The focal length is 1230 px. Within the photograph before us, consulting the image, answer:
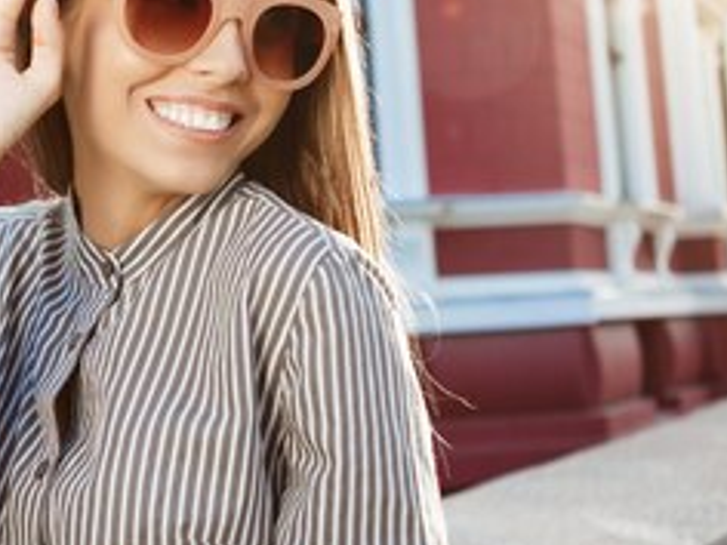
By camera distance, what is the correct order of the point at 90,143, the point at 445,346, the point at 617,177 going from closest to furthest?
the point at 90,143 → the point at 445,346 → the point at 617,177

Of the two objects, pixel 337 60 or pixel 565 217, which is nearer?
pixel 337 60

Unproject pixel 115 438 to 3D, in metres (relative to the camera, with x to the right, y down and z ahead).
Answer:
(-0.21, 0.14, 1.02)

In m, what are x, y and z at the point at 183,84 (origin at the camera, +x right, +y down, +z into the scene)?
(-0.17, -0.17, 1.14)

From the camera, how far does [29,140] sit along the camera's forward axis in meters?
1.35

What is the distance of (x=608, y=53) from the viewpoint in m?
10.5

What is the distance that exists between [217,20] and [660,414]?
916 cm

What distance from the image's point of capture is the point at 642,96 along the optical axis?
34.8ft

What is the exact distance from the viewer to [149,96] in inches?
45.0

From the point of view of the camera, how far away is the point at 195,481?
3.27 ft

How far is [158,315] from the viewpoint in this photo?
3.56 ft

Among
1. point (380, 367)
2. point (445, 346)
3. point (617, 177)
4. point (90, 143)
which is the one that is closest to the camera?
point (380, 367)

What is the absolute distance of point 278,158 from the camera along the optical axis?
51.4 inches

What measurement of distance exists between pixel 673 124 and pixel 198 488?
11090 mm

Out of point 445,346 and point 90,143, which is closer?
point 90,143

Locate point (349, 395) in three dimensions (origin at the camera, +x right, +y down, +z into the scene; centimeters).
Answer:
(-1, 10, 99)

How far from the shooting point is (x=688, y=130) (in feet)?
38.3

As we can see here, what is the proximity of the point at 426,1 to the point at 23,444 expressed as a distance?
25.7 ft

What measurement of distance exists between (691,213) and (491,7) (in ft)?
11.5

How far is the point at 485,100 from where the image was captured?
870 cm

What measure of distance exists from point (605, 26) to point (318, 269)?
31.1ft

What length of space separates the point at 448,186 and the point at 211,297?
762 cm
